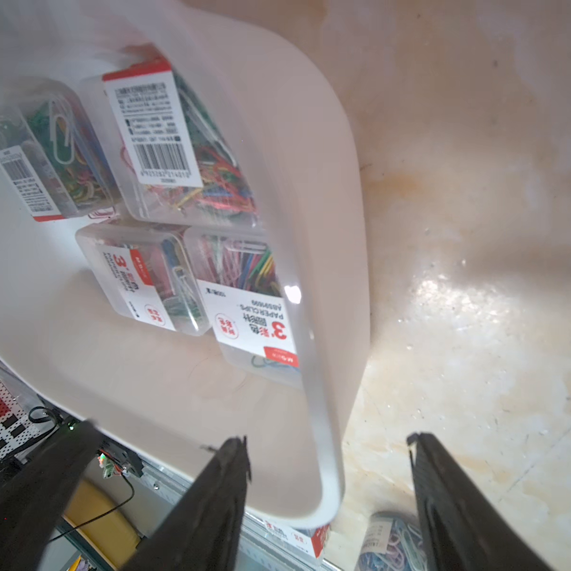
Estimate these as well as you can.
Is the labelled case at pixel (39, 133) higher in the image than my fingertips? yes
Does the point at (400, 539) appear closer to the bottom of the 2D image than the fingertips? yes
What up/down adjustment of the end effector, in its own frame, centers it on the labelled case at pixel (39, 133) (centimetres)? 7.9 up
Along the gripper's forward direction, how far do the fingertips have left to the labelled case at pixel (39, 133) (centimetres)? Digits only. 8.4
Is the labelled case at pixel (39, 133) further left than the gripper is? yes
